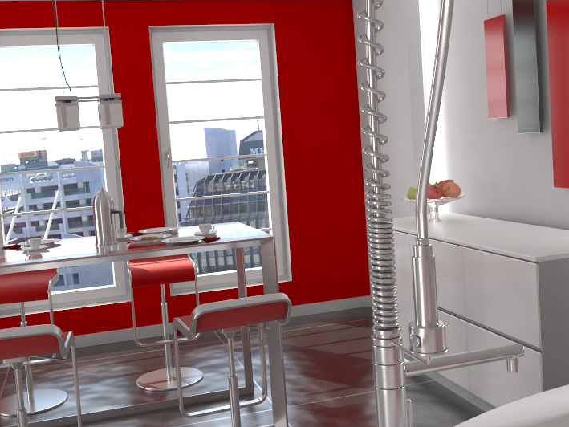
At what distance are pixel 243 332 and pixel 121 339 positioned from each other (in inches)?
69.0

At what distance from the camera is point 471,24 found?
4.57 meters

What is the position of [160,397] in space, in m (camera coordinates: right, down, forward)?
(-0.73, 1.08, 4.22)

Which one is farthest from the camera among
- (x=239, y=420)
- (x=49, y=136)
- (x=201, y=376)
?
(x=49, y=136)

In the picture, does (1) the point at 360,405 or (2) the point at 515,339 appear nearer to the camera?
(2) the point at 515,339

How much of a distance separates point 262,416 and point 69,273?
7.79 feet

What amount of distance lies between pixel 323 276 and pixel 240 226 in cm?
220

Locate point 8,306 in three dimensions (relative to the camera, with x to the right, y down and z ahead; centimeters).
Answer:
(-208, 70, 539)

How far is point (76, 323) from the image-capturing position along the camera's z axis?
5.44 meters

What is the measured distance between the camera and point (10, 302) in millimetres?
4037

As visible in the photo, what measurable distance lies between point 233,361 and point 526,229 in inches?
72.3

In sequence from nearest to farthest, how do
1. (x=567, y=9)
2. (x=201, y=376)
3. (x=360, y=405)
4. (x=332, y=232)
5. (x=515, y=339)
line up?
1. (x=515, y=339)
2. (x=567, y=9)
3. (x=360, y=405)
4. (x=201, y=376)
5. (x=332, y=232)

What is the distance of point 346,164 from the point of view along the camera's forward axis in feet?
19.5

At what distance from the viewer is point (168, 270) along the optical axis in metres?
4.31

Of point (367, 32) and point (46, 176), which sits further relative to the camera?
point (46, 176)

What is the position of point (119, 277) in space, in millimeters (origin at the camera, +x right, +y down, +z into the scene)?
(-1291, 500, 5609)

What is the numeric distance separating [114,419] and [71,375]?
98cm

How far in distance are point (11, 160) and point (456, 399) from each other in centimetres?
359

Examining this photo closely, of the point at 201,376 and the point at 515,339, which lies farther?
the point at 201,376

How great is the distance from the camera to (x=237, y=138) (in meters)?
5.80

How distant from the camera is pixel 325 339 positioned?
5.18 m

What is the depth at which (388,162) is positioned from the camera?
5.49m

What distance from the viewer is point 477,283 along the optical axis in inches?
139
